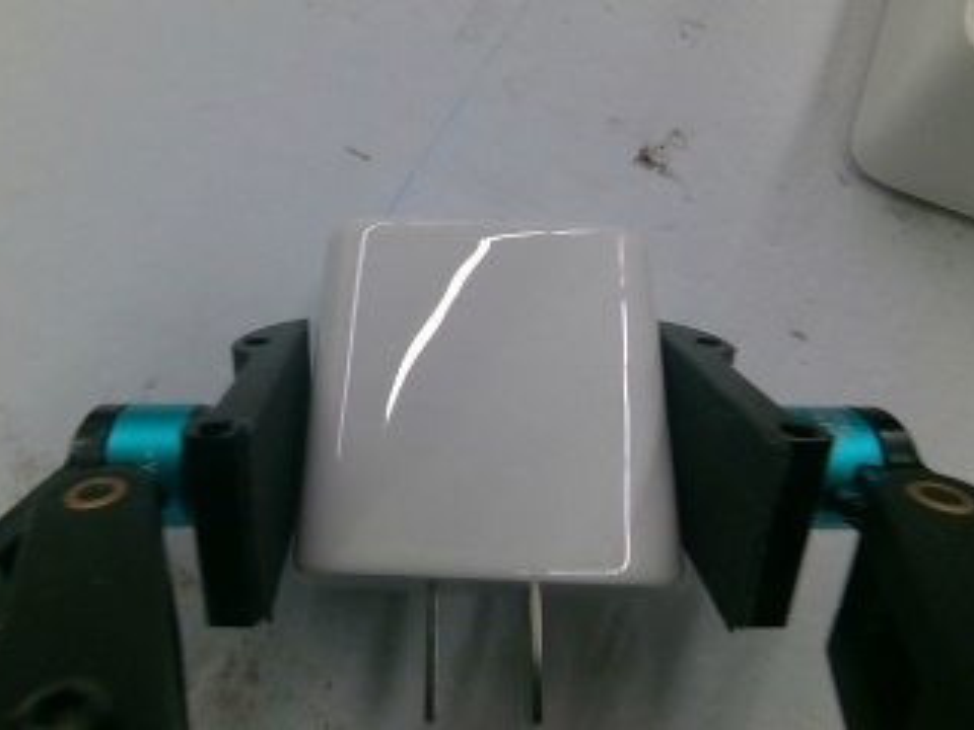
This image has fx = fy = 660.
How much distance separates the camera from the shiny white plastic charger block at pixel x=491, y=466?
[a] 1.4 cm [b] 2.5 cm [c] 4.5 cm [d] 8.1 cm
[d] 8.1 cm

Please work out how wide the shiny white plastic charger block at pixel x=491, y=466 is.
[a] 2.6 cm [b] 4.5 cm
[b] 4.5 cm

